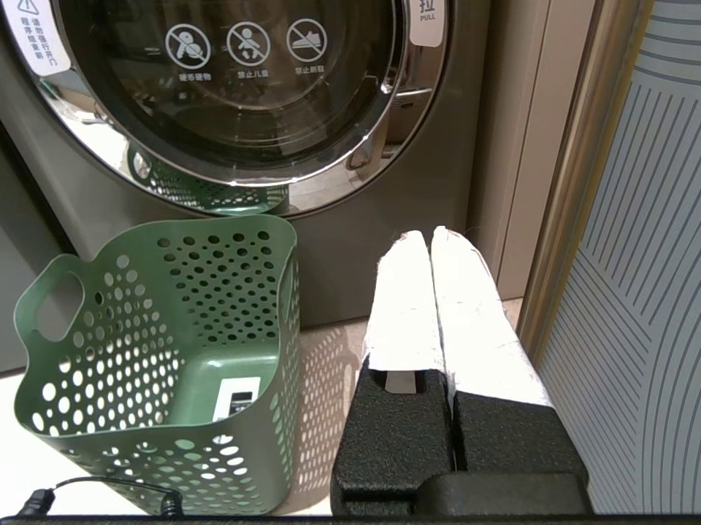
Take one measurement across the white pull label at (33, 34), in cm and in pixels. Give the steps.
True size ≈ 5.1 cm
Endpoints: (15, 41), (56, 27)
Size in the image = √((56 − 15)² + (41 − 27)²) = 43 px
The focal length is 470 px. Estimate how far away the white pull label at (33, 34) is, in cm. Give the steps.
Depth = focal length × true size ÷ size in the image = 470 × 5.1 ÷ 43 = 55.7 cm
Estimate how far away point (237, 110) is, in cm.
65.0
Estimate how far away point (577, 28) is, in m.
0.652
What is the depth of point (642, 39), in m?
0.279
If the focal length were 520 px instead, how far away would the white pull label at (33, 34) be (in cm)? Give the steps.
Depth = focal length × true size ÷ size in the image = 520 × 5.1 ÷ 43 = 61.7 cm
